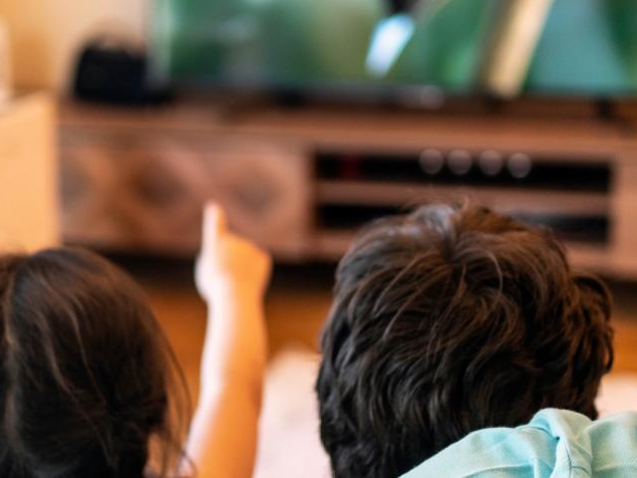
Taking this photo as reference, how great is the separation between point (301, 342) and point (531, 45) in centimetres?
93

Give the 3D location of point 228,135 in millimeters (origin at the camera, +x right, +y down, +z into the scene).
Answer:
(-223, -256, 3436)

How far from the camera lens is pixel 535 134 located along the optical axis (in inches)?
131

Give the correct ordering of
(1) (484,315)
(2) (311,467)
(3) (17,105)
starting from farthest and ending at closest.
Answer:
(3) (17,105) → (2) (311,467) → (1) (484,315)

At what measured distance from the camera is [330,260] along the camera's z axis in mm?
3619

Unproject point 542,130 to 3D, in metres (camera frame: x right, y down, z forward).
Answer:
(0.53, -0.26, 3.37)

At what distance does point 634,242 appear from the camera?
10.8 feet

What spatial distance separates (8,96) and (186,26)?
497 millimetres

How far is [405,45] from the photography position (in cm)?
346

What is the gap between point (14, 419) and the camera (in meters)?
1.08

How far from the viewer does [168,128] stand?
3.46 m

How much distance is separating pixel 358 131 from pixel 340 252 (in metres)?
0.30

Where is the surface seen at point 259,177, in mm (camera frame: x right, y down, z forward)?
(-146, -152, 3439)

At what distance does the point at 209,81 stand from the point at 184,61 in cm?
8

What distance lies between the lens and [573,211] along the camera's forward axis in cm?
334

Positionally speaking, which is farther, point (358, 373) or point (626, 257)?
point (626, 257)

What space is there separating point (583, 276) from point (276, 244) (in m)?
2.38

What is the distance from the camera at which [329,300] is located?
3.39 metres

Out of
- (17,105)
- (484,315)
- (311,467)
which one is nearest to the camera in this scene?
(484,315)

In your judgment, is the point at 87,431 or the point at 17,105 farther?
the point at 17,105

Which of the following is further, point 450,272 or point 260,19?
point 260,19

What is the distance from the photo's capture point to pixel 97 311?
1.12 m

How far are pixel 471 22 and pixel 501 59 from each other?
0.38 feet
